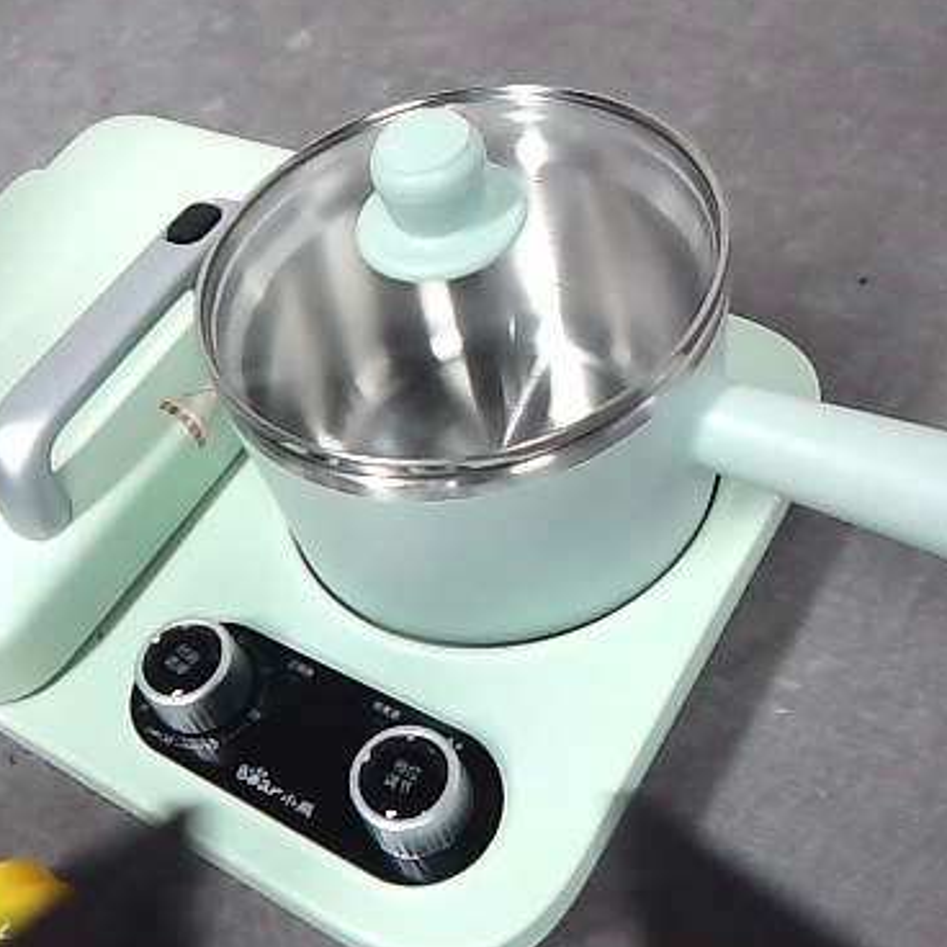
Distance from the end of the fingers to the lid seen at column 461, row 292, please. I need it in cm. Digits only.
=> 23.0
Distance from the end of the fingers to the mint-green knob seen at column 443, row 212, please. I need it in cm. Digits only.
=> 22.5
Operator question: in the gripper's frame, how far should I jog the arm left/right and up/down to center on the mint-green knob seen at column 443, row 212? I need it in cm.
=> right: 1.0, up: 4.6
